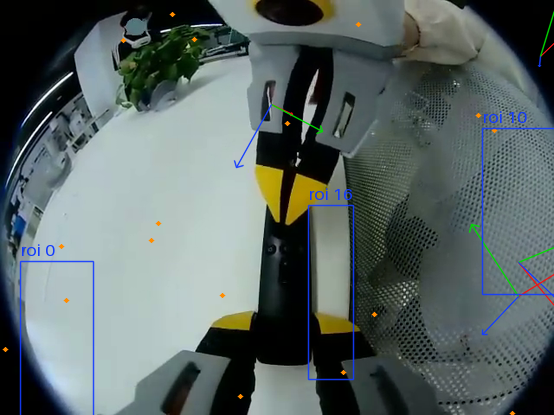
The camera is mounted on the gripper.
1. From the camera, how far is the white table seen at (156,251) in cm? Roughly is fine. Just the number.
15
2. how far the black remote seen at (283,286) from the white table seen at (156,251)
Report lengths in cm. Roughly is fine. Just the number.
13
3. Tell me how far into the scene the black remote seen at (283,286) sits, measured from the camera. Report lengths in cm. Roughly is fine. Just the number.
12
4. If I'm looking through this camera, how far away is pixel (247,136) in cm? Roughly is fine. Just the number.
24
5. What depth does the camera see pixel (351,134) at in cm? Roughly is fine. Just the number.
9
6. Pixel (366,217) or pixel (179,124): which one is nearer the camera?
pixel (366,217)
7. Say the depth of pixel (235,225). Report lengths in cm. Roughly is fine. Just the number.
16
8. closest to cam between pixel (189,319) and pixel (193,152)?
pixel (189,319)
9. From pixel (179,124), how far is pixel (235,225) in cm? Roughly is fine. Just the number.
30
